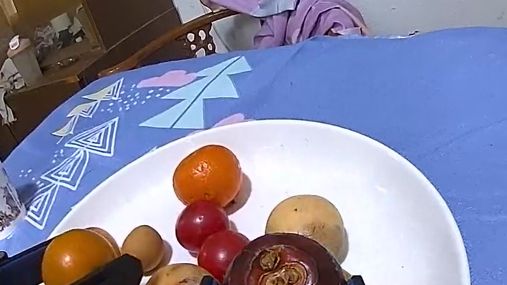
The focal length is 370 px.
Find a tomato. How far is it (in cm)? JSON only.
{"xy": [202, 217], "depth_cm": 20.8}
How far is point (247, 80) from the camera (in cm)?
38.2
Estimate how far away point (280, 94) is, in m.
0.346
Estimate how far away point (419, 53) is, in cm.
35.8
